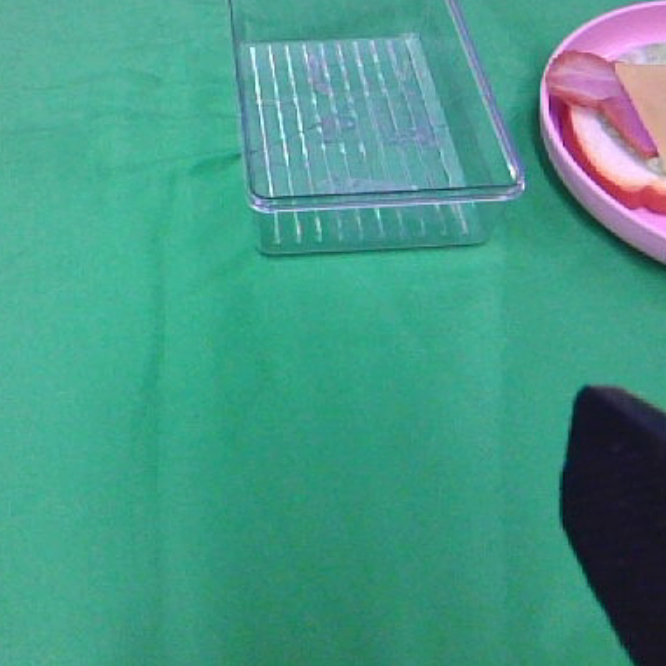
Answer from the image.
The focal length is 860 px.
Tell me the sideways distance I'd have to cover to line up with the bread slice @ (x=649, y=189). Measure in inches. 8.8 inches to the right
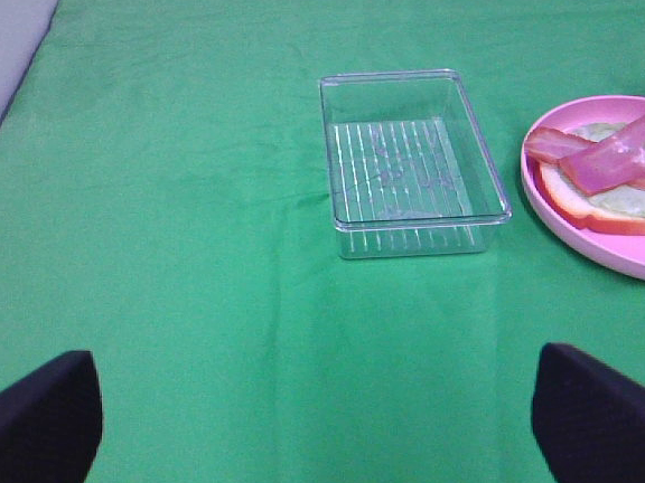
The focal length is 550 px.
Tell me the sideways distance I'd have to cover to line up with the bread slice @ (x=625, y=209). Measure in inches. 9.9 inches to the right
